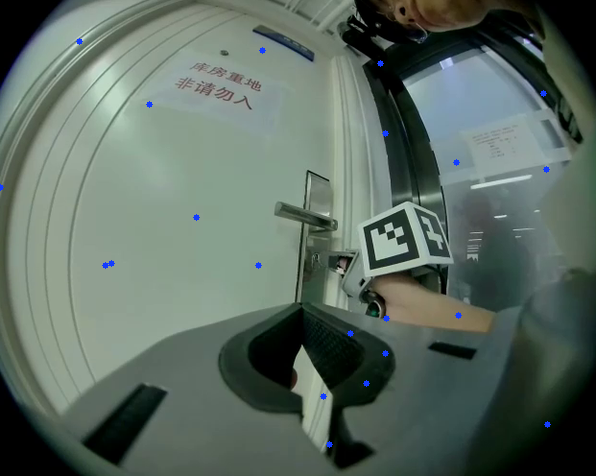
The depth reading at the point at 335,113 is 0.391 metres.
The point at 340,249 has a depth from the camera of 0.319 metres.
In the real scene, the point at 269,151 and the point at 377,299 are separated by 0.317 metres, point to point.
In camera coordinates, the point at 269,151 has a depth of 0.267 metres.
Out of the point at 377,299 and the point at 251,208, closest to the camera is the point at 377,299.
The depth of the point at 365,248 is 0.150 metres.
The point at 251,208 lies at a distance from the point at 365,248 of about 0.192 metres.
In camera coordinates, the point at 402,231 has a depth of 0.122 metres.
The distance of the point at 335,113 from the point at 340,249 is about 0.455 metres.
